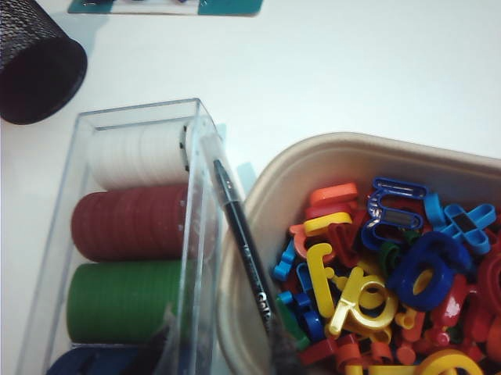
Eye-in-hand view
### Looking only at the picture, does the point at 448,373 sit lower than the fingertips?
yes

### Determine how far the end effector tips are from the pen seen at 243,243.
0.046 meters

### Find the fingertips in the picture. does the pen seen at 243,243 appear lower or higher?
higher

